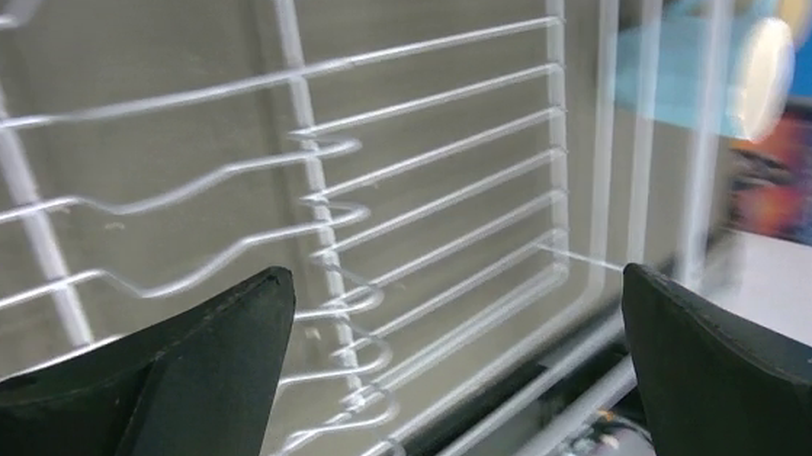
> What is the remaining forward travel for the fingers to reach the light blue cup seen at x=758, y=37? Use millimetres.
240 millimetres
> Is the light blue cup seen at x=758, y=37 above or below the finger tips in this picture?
above
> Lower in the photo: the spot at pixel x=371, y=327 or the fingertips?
the spot at pixel x=371, y=327
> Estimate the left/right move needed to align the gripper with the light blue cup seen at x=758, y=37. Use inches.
right by 7.7 inches
